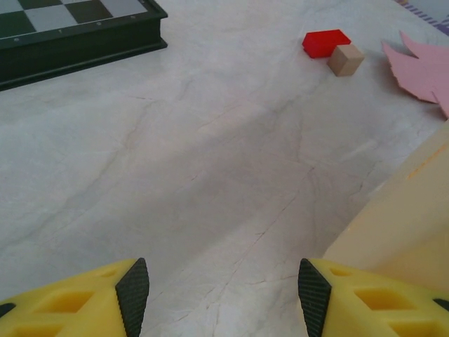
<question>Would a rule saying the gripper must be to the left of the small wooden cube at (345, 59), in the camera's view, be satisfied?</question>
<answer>yes</answer>
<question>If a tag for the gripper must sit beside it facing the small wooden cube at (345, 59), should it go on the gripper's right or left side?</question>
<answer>right</answer>
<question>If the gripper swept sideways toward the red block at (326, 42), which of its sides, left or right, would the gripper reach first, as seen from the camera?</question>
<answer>left</answer>
